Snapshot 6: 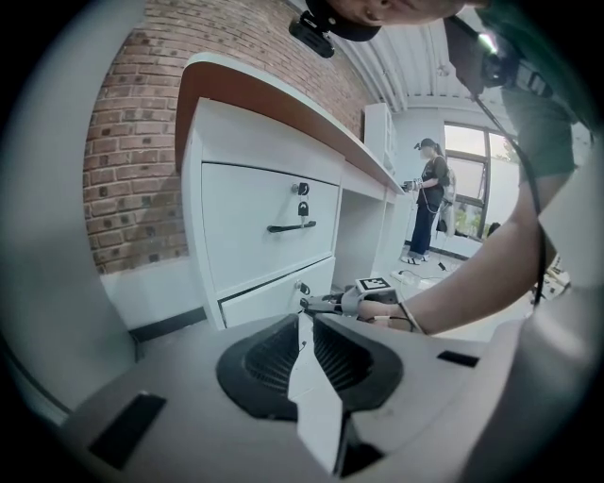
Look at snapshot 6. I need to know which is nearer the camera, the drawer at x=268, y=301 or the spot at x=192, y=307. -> the drawer at x=268, y=301
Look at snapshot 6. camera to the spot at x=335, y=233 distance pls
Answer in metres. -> approx. 0.375 m
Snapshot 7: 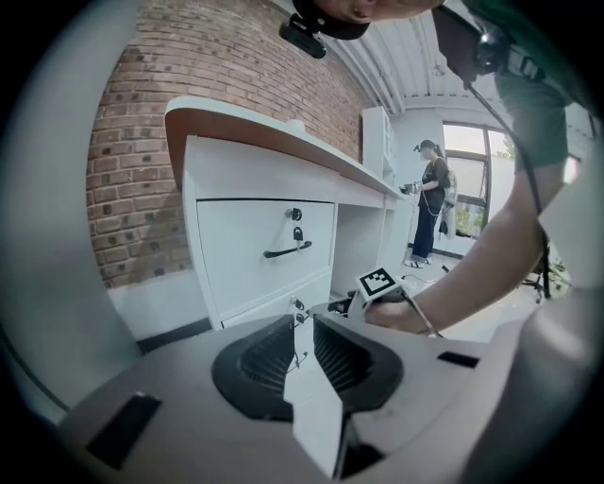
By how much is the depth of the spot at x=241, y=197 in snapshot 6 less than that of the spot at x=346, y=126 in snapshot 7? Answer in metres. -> 1.060 m
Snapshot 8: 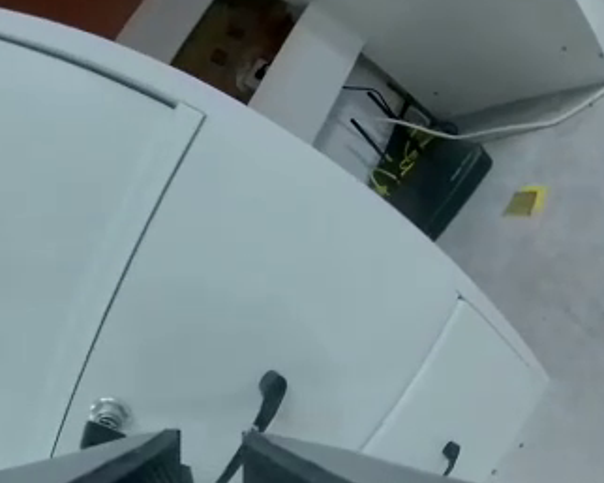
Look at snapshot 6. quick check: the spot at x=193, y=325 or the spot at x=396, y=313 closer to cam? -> the spot at x=396, y=313
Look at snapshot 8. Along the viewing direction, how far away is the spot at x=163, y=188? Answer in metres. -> approx. 0.117 m
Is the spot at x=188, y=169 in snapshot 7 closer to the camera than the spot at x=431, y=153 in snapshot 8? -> yes
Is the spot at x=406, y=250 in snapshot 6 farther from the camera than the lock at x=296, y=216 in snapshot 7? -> yes
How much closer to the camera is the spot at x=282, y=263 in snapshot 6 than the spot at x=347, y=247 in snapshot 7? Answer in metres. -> 0.643 m
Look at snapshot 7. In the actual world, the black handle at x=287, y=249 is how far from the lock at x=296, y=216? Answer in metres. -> approx. 0.059 m
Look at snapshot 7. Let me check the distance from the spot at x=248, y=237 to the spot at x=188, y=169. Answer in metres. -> approx. 0.119 m
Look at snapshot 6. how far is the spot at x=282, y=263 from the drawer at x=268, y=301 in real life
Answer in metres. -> approx. 0.075 m
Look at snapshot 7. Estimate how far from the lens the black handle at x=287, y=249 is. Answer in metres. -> approx. 0.245 m
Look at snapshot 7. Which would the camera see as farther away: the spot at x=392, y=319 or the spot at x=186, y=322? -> the spot at x=186, y=322
